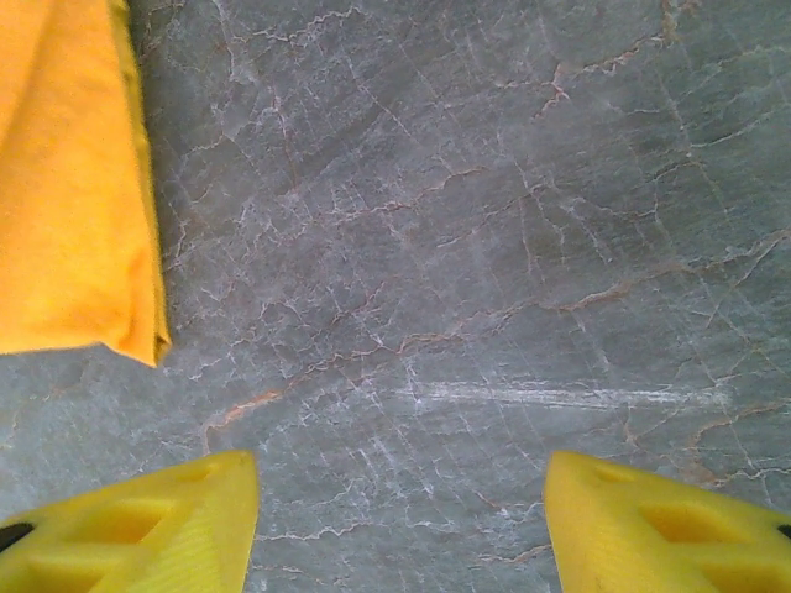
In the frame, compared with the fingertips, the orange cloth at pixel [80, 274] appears higher.
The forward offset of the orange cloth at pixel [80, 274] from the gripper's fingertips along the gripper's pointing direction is 15 centimeters.
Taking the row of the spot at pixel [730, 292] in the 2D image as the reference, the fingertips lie below it.
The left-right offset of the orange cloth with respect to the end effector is 16 centimeters to the left.
